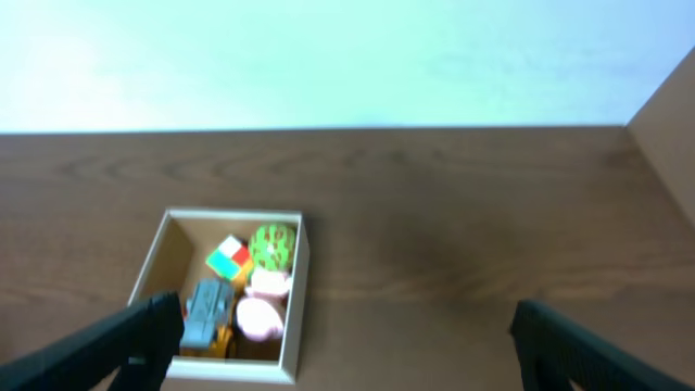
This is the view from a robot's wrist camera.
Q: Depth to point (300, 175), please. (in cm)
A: The depth is 63.6 cm.
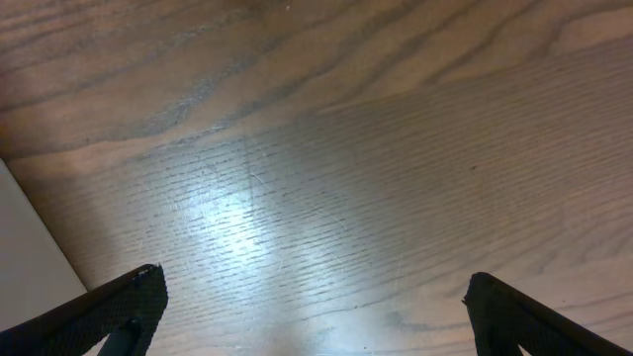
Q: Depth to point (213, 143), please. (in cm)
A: The depth is 19.9 cm.
